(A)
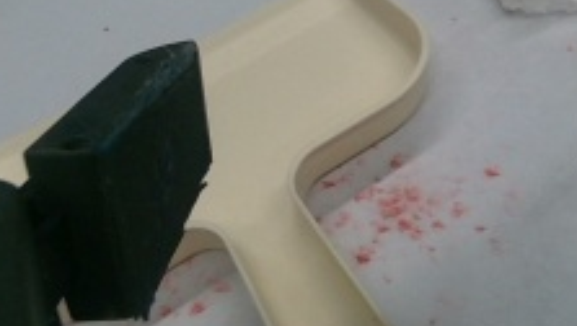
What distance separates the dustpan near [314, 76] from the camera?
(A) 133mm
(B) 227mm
B
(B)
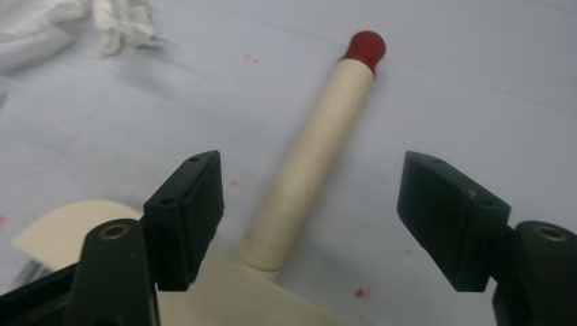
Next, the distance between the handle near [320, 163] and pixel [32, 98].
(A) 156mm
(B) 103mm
A
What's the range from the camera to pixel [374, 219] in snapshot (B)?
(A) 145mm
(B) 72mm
A
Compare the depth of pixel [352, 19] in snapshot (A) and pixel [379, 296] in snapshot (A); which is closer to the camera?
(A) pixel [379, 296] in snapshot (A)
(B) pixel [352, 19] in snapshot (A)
A
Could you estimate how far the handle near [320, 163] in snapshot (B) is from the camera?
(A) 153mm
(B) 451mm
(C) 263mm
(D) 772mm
A
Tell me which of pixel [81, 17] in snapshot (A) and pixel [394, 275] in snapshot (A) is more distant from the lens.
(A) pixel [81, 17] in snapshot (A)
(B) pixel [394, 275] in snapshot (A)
A
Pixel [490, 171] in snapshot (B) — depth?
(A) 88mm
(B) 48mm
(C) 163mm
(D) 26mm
C
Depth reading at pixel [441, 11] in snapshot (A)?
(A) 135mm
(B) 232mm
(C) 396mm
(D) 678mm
B
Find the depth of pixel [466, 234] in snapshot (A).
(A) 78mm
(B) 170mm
B
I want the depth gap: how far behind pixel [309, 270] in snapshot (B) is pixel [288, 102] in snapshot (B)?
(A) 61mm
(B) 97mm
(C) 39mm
C
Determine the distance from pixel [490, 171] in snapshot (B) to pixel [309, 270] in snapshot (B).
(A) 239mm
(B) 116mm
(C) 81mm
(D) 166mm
B
